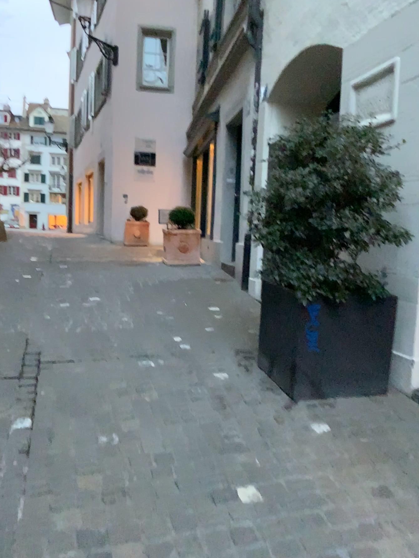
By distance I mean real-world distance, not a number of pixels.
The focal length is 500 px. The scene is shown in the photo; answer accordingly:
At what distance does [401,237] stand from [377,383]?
869 mm

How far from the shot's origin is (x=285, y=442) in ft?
7.70

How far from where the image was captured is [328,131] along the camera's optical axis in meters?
2.67

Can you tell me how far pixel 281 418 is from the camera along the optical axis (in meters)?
2.58

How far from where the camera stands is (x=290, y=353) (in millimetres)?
2890

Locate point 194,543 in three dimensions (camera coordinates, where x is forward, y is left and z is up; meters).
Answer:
(1.67, 0.05, -0.88)

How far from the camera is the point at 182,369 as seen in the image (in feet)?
10.6

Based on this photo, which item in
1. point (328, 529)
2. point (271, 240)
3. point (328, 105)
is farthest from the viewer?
point (328, 105)

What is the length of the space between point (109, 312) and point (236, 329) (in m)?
1.15

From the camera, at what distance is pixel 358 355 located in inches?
115

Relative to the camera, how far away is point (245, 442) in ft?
7.67

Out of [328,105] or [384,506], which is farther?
[328,105]

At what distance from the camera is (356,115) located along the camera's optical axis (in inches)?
140

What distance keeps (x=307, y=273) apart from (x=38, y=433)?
159 cm

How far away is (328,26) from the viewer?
3.95m

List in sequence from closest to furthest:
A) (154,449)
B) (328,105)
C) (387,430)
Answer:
(154,449) < (387,430) < (328,105)

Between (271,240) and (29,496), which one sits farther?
(271,240)

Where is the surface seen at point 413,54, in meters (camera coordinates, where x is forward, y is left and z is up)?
(2.92, -1.20, 1.32)

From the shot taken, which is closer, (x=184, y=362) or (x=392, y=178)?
(x=392, y=178)

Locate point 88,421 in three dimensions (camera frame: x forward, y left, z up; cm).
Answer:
(250, 60, -71)

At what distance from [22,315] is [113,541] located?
2854mm

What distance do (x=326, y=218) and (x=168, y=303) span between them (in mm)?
2395

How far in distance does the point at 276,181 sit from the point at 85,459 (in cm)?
178
